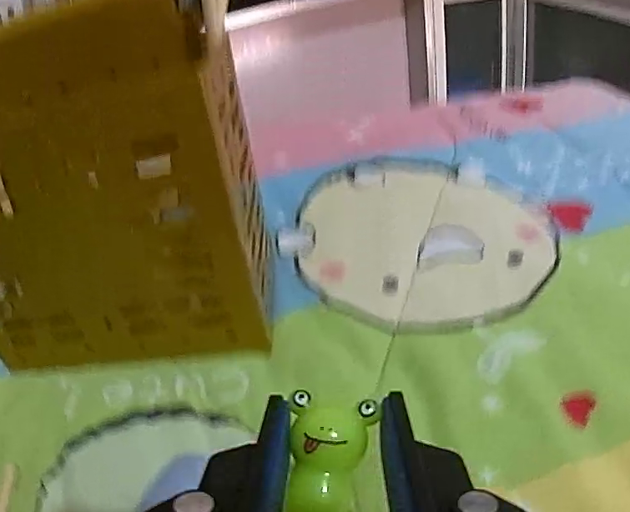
Estimate depth: pixel x=421, y=44. [centimetres] Tell me briefly.
Somewhere near 129.3 centimetres.
Is pixel x=628, y=68 nearer to the camera than pixel x=62, y=258, or the other way round? Tell me briefly.
It's pixel x=62, y=258.
How far back from the lens is pixel x=89, y=322? [centimetres] Tell me briefly.
Estimated at 22.1 centimetres.
